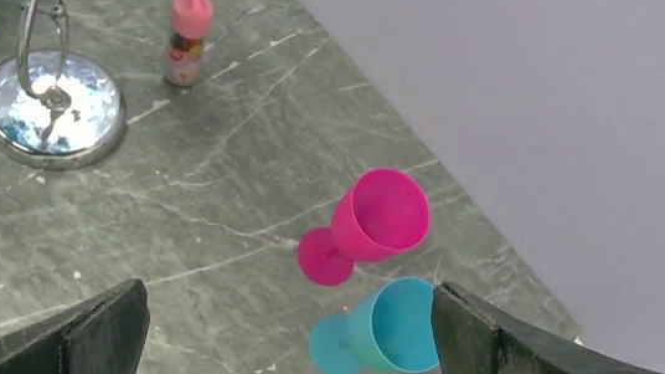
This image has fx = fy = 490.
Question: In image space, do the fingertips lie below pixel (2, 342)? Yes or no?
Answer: No.

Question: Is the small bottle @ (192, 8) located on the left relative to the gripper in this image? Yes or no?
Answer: Yes.

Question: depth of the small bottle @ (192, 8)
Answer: 19.6 in.

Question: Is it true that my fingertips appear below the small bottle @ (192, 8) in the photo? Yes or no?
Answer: Yes.

